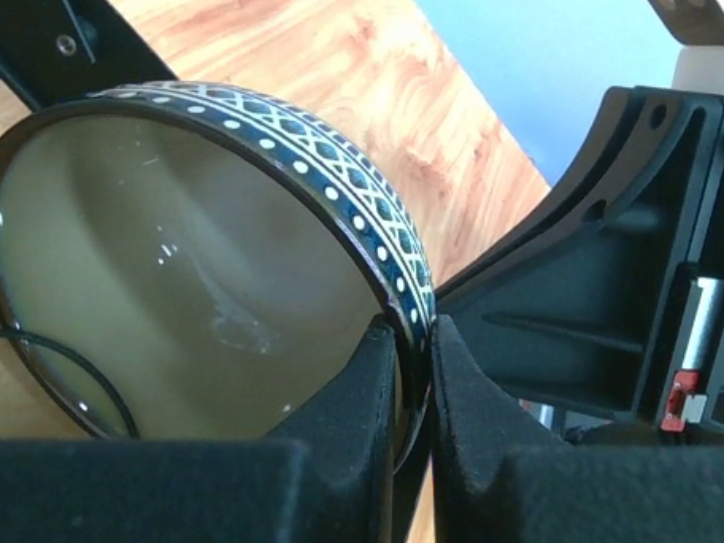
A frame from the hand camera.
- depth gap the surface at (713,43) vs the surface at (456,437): 4.6 inches.
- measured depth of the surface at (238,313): 7.2 inches.
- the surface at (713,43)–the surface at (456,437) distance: 7.0 inches.
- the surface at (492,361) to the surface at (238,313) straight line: 2.9 inches.
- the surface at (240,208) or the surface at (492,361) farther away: The surface at (492,361).
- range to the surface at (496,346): 7.8 inches.
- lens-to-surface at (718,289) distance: 7.0 inches.
